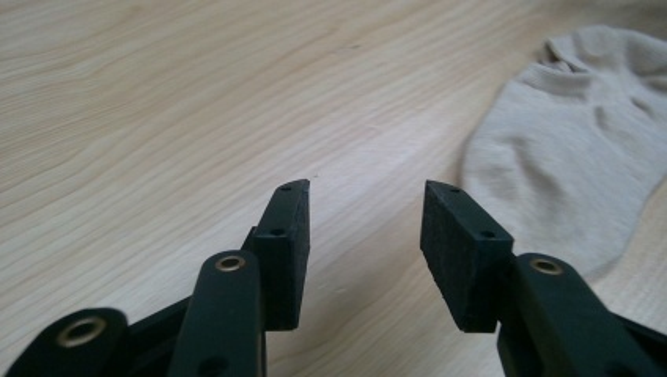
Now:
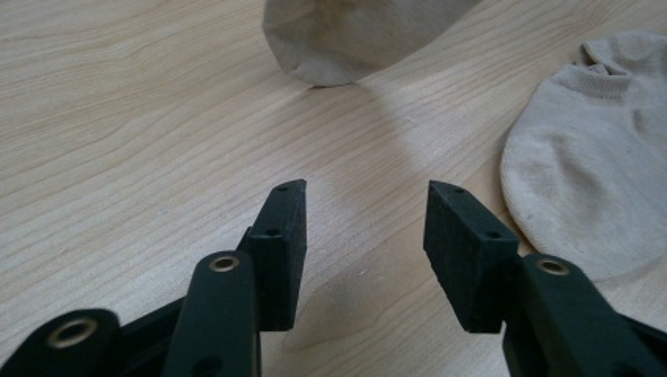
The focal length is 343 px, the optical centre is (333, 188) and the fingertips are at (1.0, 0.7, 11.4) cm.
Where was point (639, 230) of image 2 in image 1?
[598, 230]
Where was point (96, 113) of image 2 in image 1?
[58, 136]
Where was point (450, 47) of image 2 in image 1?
[416, 50]
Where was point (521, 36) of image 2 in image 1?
[488, 35]
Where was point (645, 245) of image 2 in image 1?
[604, 246]
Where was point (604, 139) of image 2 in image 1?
[566, 138]
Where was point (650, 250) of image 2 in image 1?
[609, 250]
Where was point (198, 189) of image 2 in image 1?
[162, 208]
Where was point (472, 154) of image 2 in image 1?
[436, 159]
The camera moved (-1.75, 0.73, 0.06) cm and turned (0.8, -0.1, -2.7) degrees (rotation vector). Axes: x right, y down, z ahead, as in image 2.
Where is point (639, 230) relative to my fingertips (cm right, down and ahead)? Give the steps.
Match in image 1: (598, 230)
Lens distortion: small
Without the rotation = (598, 230) rotated by (-0.8, 0.1, 2.7) degrees = (597, 247)
Shift in x = 597 - 639 = -42 px
Pixels from centre = 597 - 333 = 264 px
Depth = (focal length * move right - pixels from centre * move ahead) / shift = (343 * (-1.75) - 264 * 0.06) / (-42) = (-600.25 - 15.84) / (-42) = -616.09 / (-42) = 14.7 cm
Right of the camera ≈ 13.3 cm
Down from the camera ≈ 1.8 cm
From the fingertips = (right, down, depth) - fingertips = (13.3, 1.8, 14.7) - (1.0, 0.7, 11.4) = (12.3, 1.1, 3.3) cm
Between the fingers? no
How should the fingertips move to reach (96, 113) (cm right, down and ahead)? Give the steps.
Match in image 1: (58, 136)
Lens distortion: small
Without the rotation = (58, 136) rotated by (-0.8, 0.1, 2.7) degrees = (62, 128)
Shift in x = 62 - 96 = -34 px
Pixels from centre = 62 - 333 = -271 px
Depth = (focal length * move right - pixels from centre * move ahead) / shift = (343 * (-1.75) - (-271) * 0.06) / (-34) = (-600.25 - (-16.26)) / (-34) = -583.99 / (-34) = 17.2 cm
Right of the camera = (x - centre x) * depth / focal length = (96 - 333) * 17.2 / 343 = -11.9 cm
Down from the camera = (y - centre y) * depth / focal length = (113 - 188) * 17.2 / 343 = -3.8 cm
From the fingertips = (right, down, depth) - fingertips = (-11.9, -3.8, 17.2) - (1.0, 0.7, 11.4) = (-12.9, -4.5, 5.8) cm
Between the fingers? no
